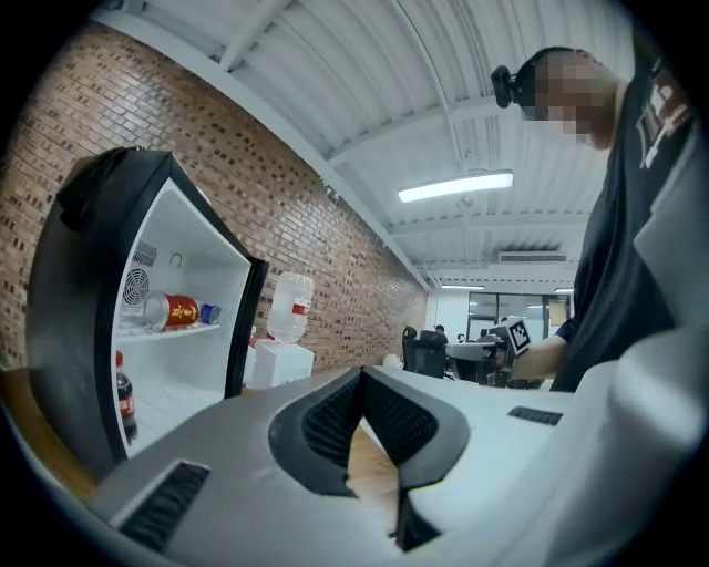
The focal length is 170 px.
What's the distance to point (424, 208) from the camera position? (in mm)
2457mm
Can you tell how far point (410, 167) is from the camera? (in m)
1.800m
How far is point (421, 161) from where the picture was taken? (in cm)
166.4cm
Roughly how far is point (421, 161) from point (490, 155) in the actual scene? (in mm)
792mm
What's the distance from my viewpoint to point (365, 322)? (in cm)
243.7cm
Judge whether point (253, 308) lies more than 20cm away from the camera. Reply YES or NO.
YES
